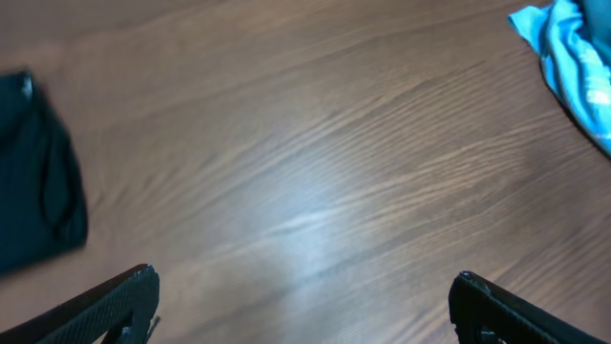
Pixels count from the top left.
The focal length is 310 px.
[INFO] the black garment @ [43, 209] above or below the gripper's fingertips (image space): Above.
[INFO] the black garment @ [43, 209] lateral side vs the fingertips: Left.
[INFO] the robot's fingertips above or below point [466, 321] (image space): Above.
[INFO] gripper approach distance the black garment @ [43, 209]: 20.6 centimetres.
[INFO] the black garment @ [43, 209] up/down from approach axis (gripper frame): Down by 10.8 centimetres.
